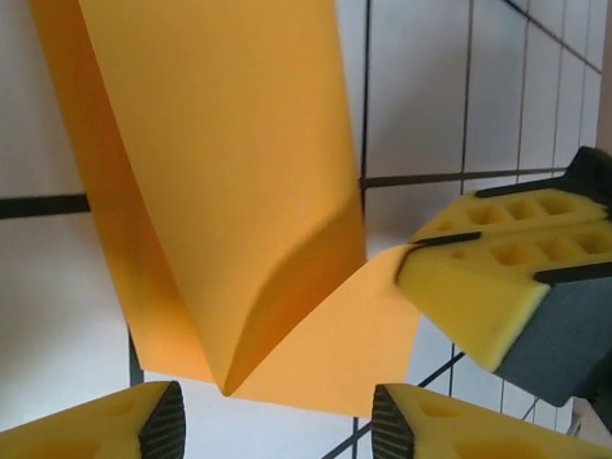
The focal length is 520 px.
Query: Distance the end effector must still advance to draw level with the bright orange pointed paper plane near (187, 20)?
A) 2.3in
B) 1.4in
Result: A
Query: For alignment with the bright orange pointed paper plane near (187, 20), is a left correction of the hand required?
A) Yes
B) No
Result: A
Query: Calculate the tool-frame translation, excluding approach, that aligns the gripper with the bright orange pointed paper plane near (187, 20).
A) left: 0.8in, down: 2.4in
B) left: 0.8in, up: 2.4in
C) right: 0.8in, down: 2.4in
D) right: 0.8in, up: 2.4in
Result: B
